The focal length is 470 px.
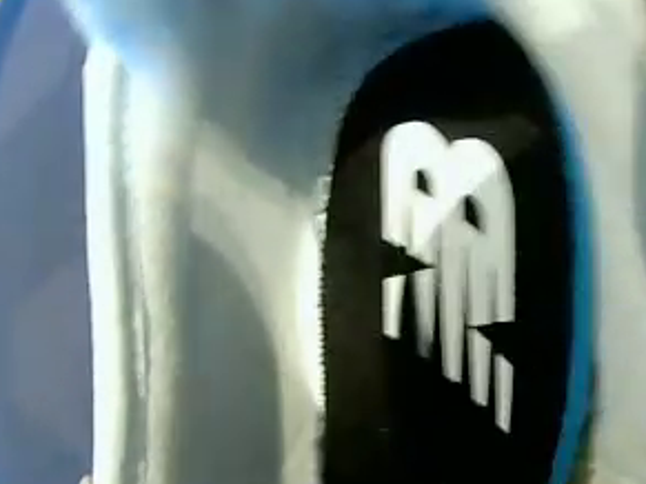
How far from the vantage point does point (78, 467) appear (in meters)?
0.196

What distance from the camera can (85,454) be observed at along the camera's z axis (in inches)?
7.59

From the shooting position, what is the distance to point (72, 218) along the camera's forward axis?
0.682 feet

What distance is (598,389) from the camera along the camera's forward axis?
96 mm

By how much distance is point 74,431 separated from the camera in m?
0.198

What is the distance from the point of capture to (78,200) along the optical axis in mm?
207

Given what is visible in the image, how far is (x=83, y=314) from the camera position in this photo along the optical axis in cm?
19.6

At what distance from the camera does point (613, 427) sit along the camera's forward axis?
93mm

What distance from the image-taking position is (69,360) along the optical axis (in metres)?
0.200
